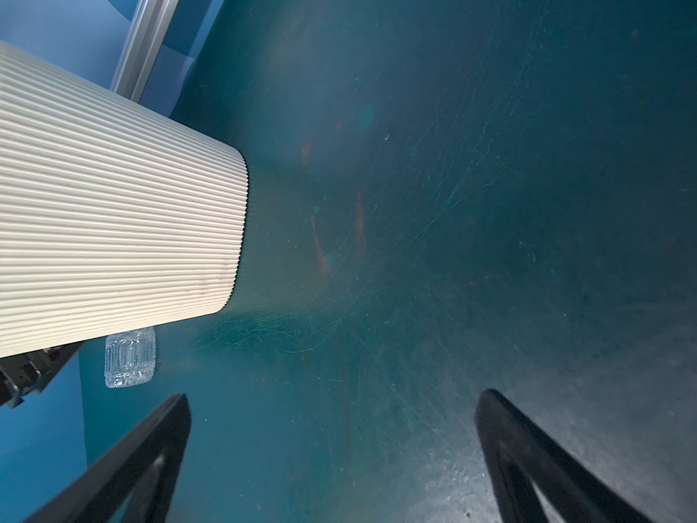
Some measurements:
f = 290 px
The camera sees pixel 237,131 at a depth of 34 centimetres.
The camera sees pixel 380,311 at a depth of 23 centimetres.
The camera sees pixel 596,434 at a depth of 16 centimetres.
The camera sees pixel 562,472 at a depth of 7 centimetres.
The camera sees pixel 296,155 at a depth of 28 centimetres.
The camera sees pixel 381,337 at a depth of 23 centimetres.
